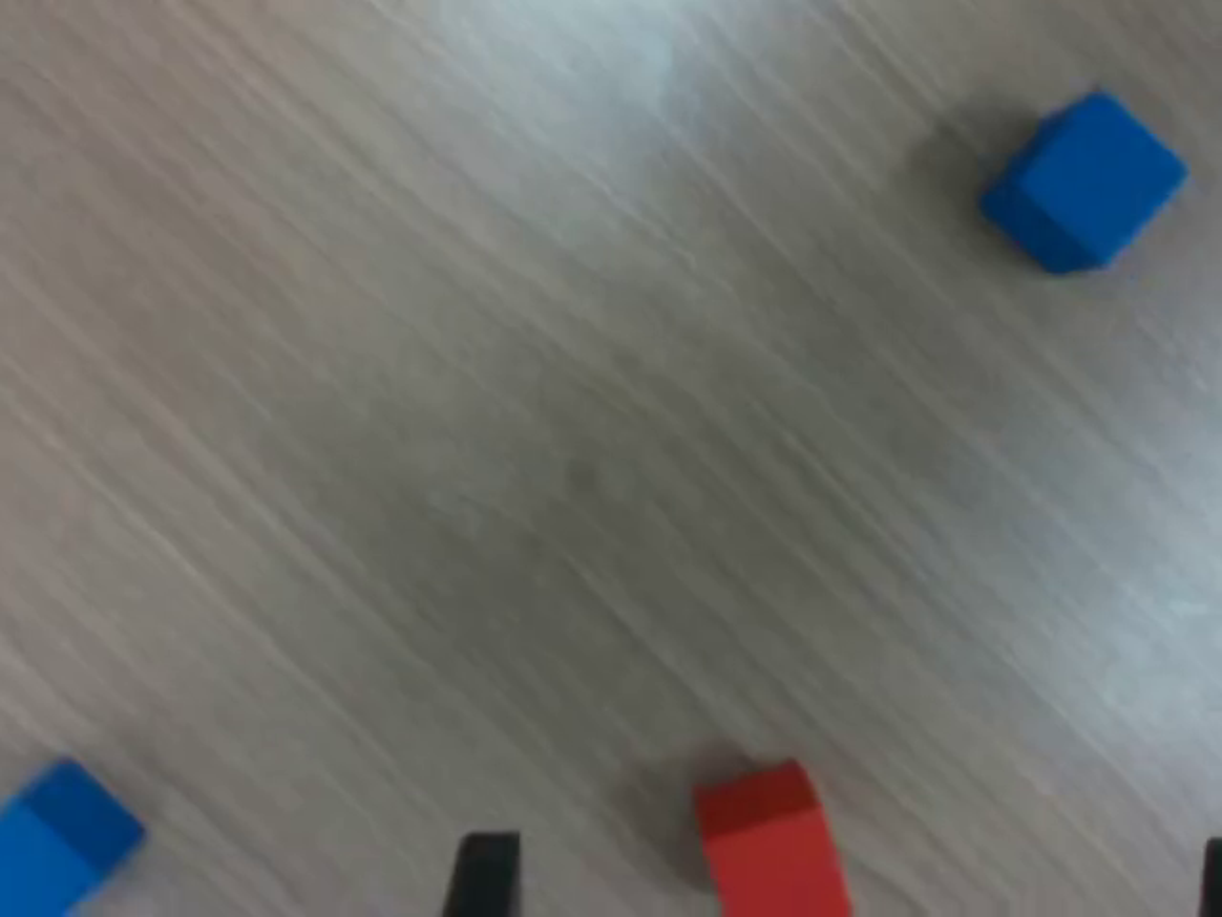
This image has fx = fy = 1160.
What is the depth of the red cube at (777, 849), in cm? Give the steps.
True size ≈ 2.6 cm
Edges: (710, 870), (831, 834)
Size in the image = √((831 - 710)² + (870 - 834)²) = 126 px
Depth = focal length · true size / size in the image = 1160 · 2.6 / 126 = 23.9 cm
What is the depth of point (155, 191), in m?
0.253
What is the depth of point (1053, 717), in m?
0.264
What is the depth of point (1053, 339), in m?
0.258
